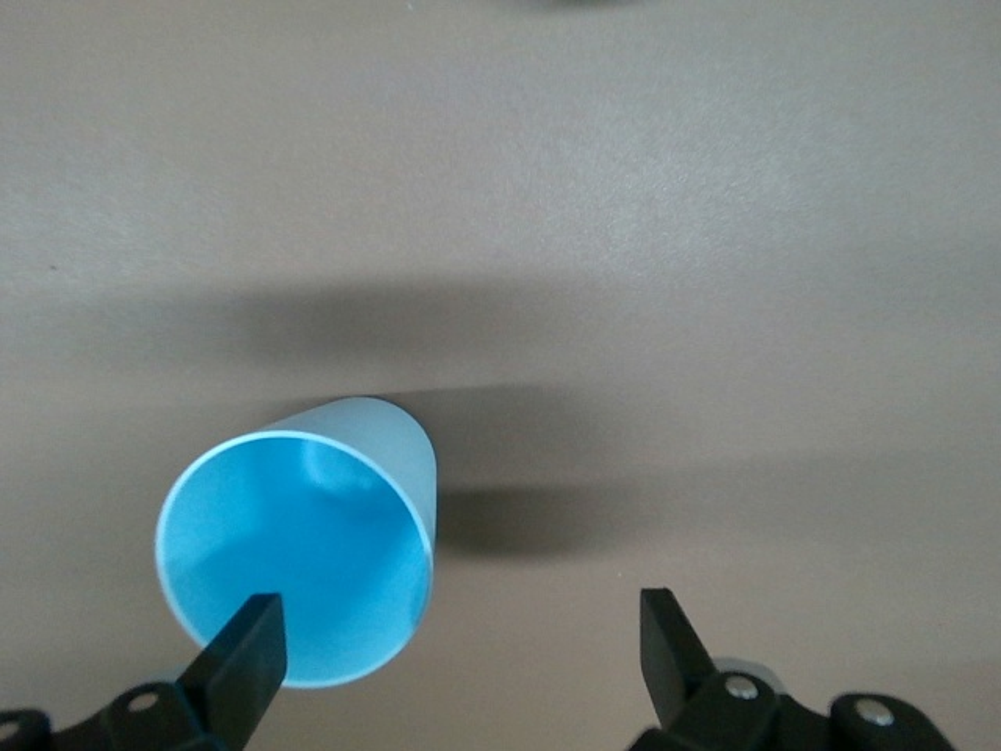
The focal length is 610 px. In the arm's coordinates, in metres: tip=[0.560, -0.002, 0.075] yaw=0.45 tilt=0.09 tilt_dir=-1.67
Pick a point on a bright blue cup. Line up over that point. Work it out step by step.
Bright blue cup: at (310, 509)
Going straight down, the gripper lands at: (484, 489)
Gap right in the image ≈ -0.068 m
Gap up in the image ≈ -0.006 m
Image right, in the arm's axes = (cos(yaw), sin(yaw)) = (cos(0.45), sin(0.45)) = (0.900, 0.435)
Image up, in the arm's axes = (-sin(yaw), cos(yaw)) = (-0.435, 0.900)
Move = gap right × image right + gap up × image up = -0.068 × (0.900, 0.435) + (-0.006) × (-0.435, 0.900) = (-0.059, -0.035) m
Goal = tip + move = (0.560, -0.002) + (-0.059, -0.035) = (0.501, -0.037) m
Distance to move = √((-0.059)² + (-0.035)²) = 0.069 m
Lined up already (within 0.02 m)? 0.069 ≥ 0.02, so no
